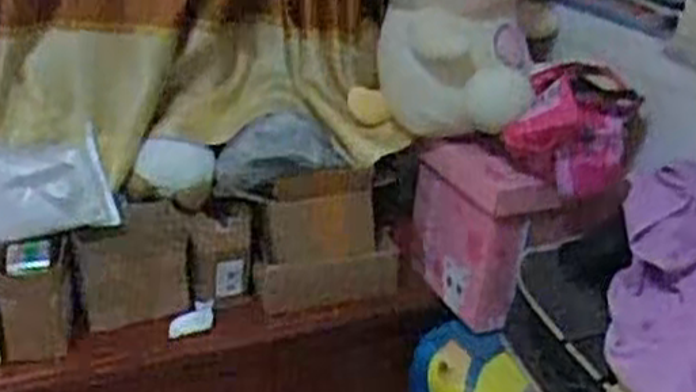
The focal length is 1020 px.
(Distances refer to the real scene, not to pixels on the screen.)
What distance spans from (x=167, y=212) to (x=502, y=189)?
1.610 ft

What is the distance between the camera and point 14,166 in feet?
4.773

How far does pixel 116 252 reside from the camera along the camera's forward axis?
1.495 m

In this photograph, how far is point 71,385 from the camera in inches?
58.55

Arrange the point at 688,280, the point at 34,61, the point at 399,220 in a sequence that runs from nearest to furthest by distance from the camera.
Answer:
the point at 688,280 < the point at 34,61 < the point at 399,220

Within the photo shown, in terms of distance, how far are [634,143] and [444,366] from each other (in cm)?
42.6

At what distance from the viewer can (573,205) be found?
4.607ft

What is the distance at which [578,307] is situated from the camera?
4.444ft

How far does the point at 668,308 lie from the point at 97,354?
2.651 ft

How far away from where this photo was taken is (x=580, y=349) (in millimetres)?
1190

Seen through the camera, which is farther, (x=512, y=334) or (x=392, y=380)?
(x=392, y=380)

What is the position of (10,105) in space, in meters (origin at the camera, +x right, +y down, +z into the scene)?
(-0.467, -0.126, 1.417)

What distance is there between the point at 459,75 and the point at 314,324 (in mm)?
430

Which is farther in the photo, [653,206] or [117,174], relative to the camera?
[117,174]

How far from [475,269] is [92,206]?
56.1cm

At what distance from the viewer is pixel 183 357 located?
1.526 m

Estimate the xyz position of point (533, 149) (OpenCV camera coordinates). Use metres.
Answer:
(0.258, -0.064, 1.412)

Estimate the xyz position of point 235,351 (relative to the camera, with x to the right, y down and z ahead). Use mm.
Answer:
(-168, 232, 1524)

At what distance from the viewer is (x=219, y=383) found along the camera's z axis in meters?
1.550

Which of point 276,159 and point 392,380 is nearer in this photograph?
point 276,159

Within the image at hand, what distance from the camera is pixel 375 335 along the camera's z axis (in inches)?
61.81

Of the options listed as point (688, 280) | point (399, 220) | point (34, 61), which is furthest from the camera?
point (399, 220)

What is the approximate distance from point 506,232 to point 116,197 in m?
0.568
